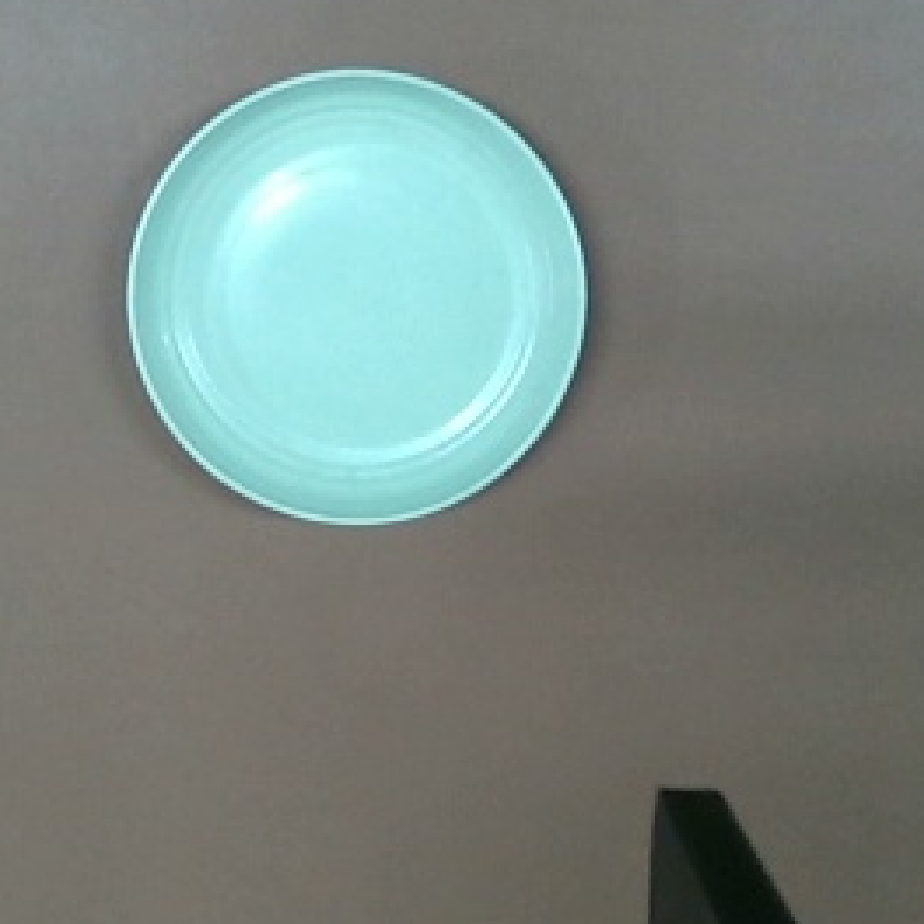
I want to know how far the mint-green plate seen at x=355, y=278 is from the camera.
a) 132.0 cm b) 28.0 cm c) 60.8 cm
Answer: c
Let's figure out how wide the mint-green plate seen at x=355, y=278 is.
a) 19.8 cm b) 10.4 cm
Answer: a
